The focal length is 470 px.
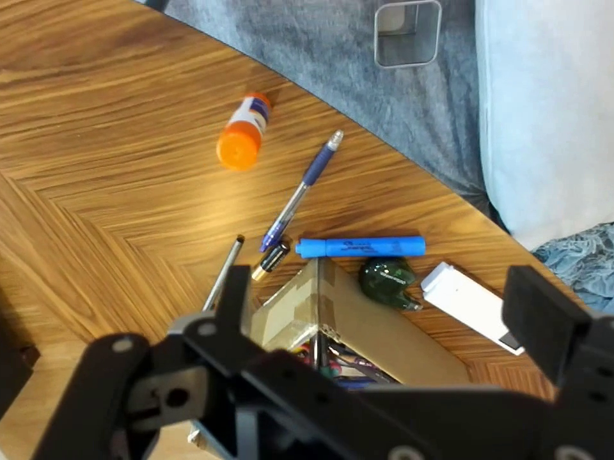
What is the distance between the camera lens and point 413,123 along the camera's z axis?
2.715 feet

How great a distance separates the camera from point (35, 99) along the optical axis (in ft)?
1.276

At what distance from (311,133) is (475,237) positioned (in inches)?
7.23

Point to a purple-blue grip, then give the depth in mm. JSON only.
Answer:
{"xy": [301, 192], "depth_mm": 422}

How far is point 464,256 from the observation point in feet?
1.490

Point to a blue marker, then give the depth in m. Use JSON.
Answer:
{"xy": [360, 247], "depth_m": 0.440}

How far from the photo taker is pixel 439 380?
17.54 inches

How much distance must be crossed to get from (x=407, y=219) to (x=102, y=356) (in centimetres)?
36.4

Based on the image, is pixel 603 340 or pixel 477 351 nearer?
pixel 603 340

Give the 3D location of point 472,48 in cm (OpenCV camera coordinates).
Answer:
(26.0, -28.8, 75.4)

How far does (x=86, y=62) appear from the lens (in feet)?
1.224

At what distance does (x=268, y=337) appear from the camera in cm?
44.9

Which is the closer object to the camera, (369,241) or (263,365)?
(263,365)

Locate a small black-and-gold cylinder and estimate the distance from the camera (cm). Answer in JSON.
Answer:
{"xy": [271, 259], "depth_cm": 45.7}

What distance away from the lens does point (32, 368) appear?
192.2cm

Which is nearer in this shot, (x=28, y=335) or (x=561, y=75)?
(x=561, y=75)

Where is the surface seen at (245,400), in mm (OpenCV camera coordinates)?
(-12, 34, 92)

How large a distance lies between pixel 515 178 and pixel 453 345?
30.9 cm

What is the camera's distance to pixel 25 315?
5.894 ft

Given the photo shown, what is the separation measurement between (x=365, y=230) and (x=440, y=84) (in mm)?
456

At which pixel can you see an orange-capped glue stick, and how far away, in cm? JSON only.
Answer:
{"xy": [244, 133], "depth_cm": 30.7}

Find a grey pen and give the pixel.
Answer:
(223, 273)
